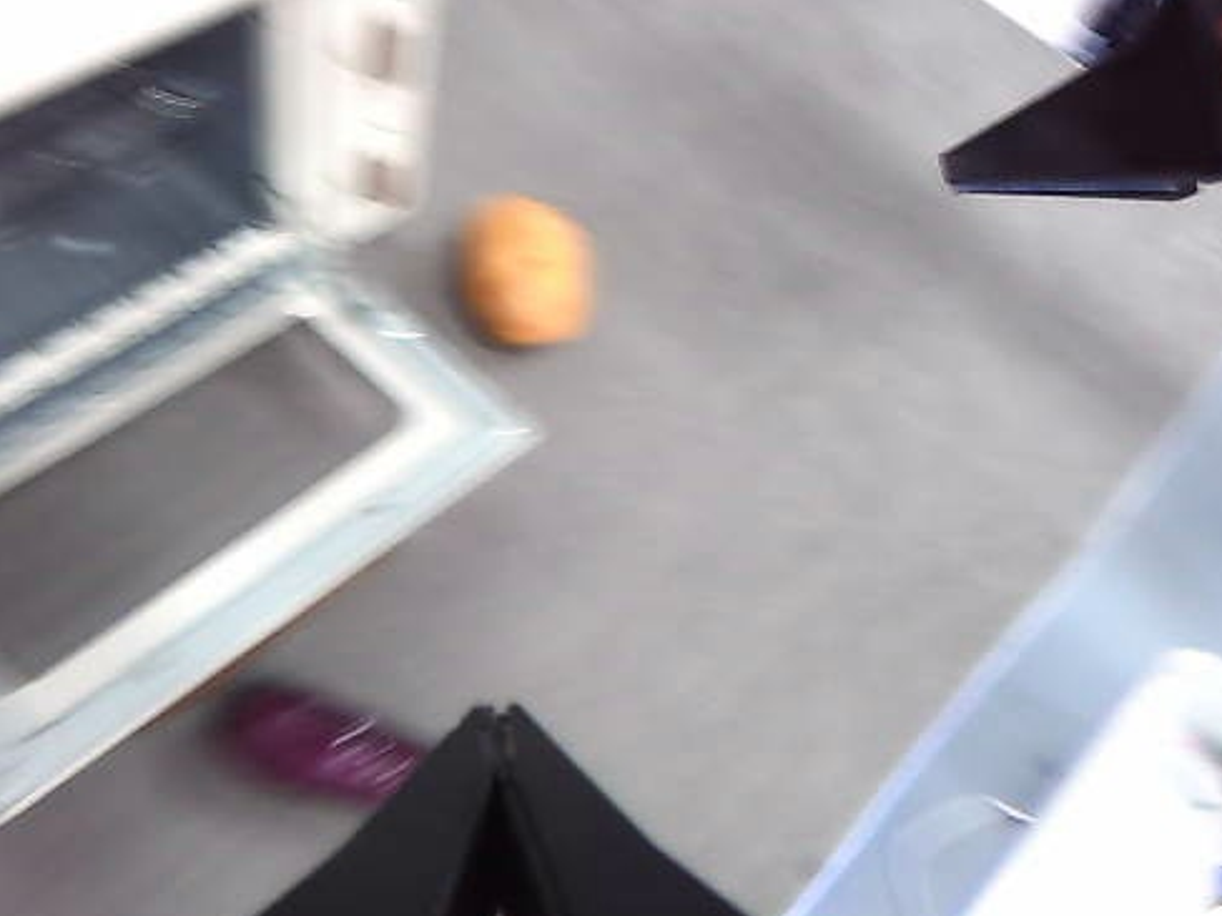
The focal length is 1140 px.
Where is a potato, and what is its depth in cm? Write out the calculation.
Pixel: (525, 267)
Opposite edges: (525, 197), (525, 347)
Apparent size = 347 − 197 = 150 px
Actual size ≈ 8.1 cm
Distance = focal length × actual size ÷ apparent size = 1140 × 8.1 ÷ 150 = 61.6 cm
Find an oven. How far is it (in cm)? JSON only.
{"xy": [352, 84], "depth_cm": 51.4}
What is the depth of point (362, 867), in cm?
9.2
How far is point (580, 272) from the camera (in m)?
0.609
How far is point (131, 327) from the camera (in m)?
0.535
